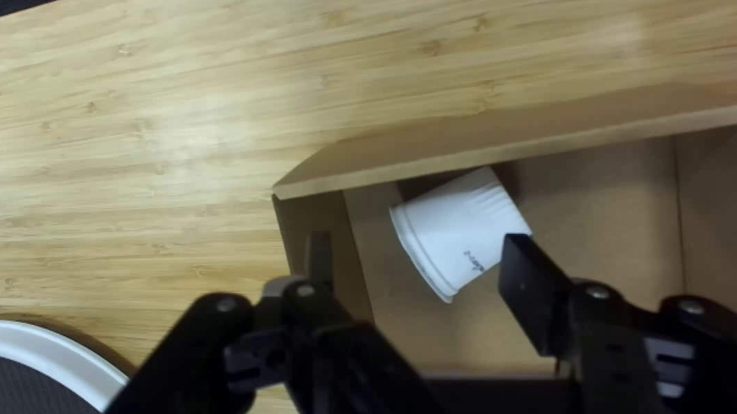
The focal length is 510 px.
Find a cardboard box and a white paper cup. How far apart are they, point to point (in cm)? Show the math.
Cardboard box: at (628, 165), depth ≈ 21.5 cm
White paper cup: at (453, 224), depth ≈ 20.7 cm
Difference in the image plane ≈ 8.0 cm
Depth difference = 21.5 − 20.7 = 0.8 cm
Straight-line distance = √(difference in the image plane² + depth difference²) = √(8.0² + 0.8²) = 8.0 cm
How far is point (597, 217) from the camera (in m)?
0.226
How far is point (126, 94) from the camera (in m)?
0.287
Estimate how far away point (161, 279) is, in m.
0.324
